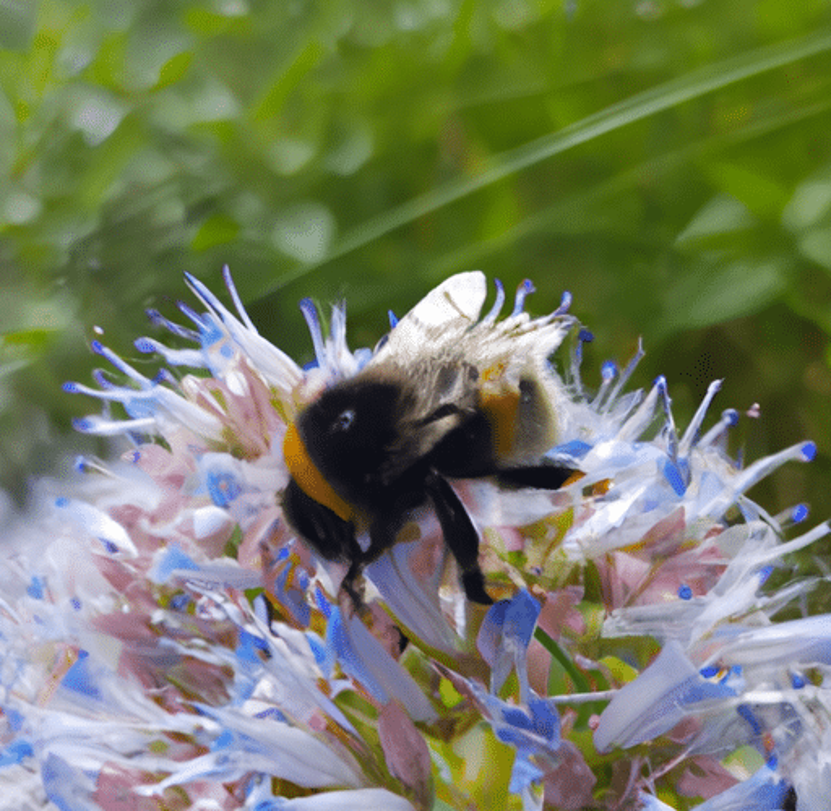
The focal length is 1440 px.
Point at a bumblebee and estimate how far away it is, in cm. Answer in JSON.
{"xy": [429, 429], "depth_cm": 8.0}
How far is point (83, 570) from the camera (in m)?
0.088
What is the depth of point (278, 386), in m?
0.089
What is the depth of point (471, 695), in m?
0.075
